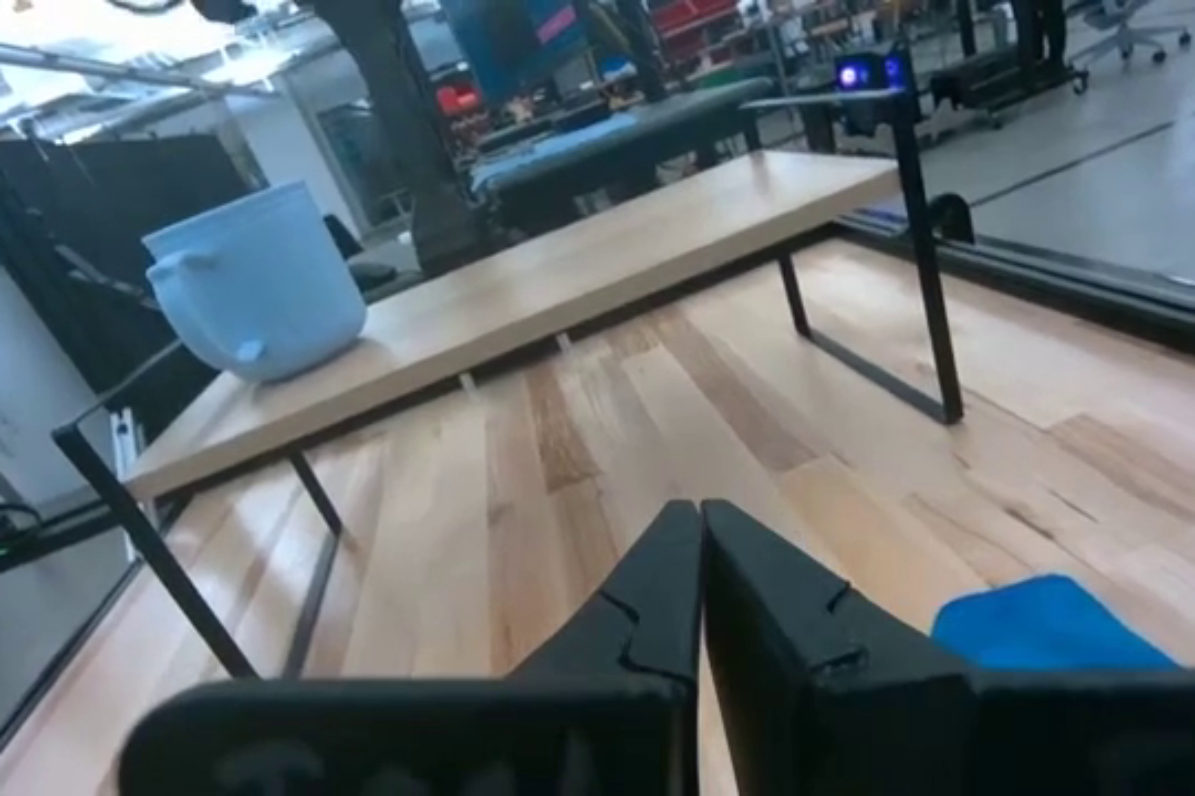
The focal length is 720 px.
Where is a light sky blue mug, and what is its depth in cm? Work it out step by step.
Pixel: (253, 284)
Edge pixels: (221, 209), (292, 375)
Span in the image = sqrt((292 - 221)^2 + (375 - 209)^2) = 181 px
Physical span ≈ 8.6 cm
Distance = focal length * physical span / span in the image = 720 * 8.6 / 181 = 34.2 cm
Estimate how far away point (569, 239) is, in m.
0.46
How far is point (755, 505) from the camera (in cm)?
40.0
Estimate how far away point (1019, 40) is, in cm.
356.8
